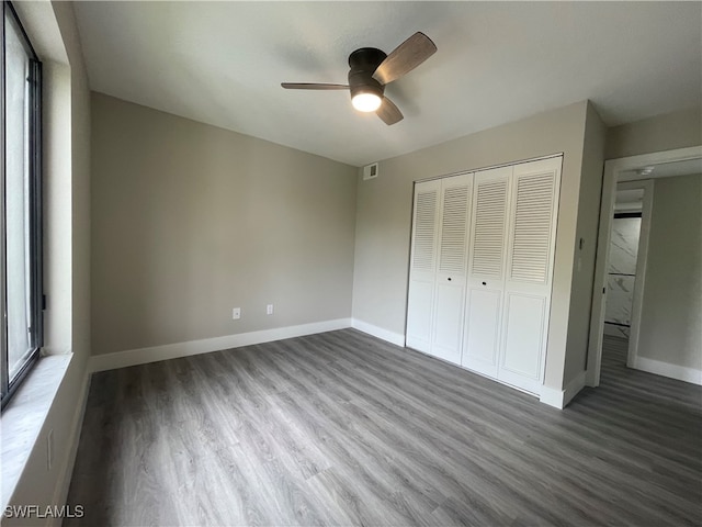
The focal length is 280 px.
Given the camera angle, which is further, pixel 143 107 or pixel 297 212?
pixel 297 212

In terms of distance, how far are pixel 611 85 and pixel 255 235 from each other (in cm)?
344

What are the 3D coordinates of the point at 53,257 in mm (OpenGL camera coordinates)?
(-1582, 32, -1507)

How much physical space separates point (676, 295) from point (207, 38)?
5.01 meters

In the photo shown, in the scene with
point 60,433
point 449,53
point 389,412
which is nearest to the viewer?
point 60,433

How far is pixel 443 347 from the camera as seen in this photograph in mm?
3193

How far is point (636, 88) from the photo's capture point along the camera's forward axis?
2.03 meters

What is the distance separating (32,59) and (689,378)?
19.0 feet

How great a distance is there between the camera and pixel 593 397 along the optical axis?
8.28 feet

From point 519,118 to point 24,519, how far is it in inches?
144

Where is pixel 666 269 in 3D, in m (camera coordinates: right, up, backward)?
(3.54, -0.07, -3.19)

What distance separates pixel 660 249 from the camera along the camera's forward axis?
3.21 metres

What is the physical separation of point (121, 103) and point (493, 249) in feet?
12.2

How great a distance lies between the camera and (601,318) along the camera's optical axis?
271 cm

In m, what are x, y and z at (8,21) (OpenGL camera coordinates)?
(-1.39, 0.98, -1.15)

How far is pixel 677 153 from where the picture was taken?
230 cm

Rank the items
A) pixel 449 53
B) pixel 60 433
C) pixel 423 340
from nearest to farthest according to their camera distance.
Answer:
pixel 60 433, pixel 449 53, pixel 423 340

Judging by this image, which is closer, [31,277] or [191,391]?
[31,277]

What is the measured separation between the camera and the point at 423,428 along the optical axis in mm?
1979

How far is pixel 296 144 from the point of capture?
3523 mm

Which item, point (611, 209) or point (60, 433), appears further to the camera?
point (611, 209)

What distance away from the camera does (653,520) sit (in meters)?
1.36

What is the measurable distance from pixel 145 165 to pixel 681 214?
559 cm
